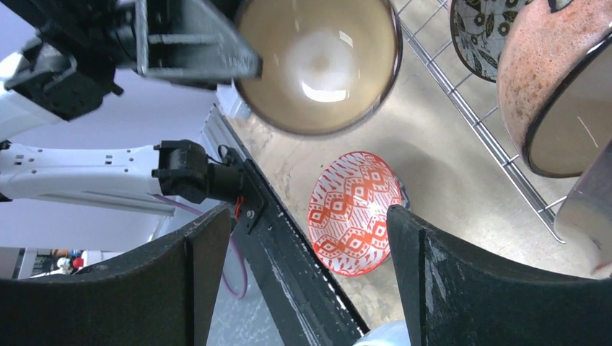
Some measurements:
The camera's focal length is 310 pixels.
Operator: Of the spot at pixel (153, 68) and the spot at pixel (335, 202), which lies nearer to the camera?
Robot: The spot at pixel (153, 68).
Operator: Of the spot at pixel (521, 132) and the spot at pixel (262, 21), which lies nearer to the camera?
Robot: The spot at pixel (521, 132).
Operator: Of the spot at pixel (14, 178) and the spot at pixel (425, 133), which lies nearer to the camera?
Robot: The spot at pixel (425, 133).
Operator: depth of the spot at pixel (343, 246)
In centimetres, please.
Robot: Approx. 33.2 centimetres.
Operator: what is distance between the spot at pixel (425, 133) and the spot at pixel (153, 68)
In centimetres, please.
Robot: Approx. 24.6 centimetres.
